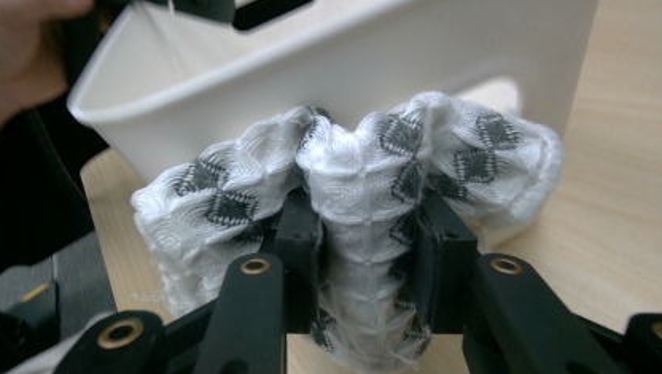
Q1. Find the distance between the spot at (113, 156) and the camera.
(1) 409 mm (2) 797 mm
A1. 1

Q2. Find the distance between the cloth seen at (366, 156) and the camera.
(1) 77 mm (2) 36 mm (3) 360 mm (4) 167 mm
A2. 1

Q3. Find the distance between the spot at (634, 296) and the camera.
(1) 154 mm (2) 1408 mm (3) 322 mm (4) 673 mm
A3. 1

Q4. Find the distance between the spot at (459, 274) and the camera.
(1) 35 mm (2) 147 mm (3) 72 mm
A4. 3

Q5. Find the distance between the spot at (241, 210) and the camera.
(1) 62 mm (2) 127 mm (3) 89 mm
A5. 3

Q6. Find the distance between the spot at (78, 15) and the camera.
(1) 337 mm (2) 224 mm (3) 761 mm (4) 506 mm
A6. 2

